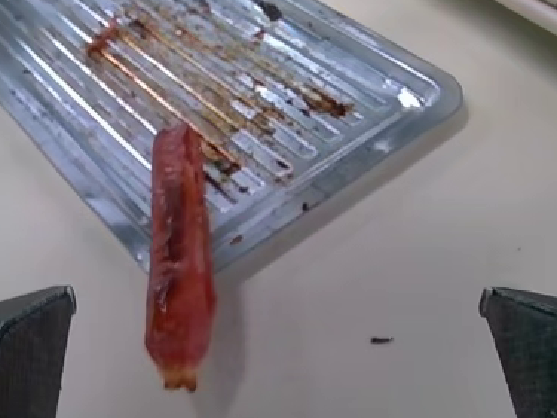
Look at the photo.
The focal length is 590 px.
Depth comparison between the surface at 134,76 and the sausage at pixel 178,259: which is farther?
It's the surface at 134,76.
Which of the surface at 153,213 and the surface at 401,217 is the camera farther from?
The surface at 401,217, it's more distant.
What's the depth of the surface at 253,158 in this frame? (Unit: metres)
It's 0.225m away.
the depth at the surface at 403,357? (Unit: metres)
Depth: 0.171m.
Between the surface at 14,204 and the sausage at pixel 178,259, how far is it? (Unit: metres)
Close to 0.083m.
